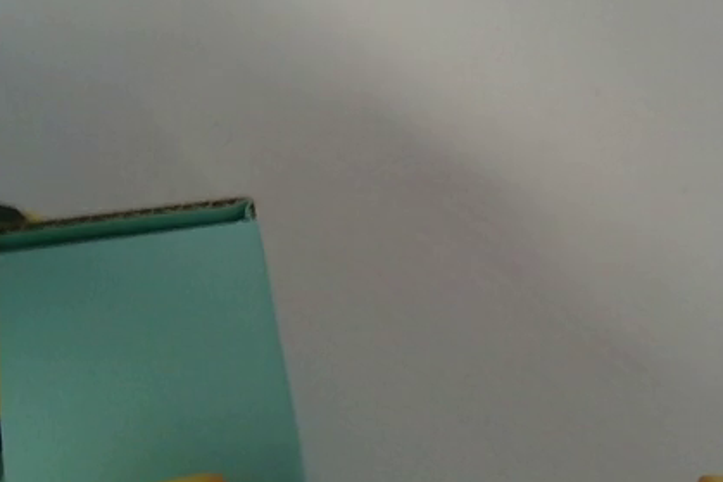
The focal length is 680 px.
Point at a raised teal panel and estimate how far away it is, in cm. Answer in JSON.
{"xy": [138, 406], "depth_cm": 9.9}
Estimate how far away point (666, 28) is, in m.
0.235
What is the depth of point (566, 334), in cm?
20.2
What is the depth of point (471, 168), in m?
0.218
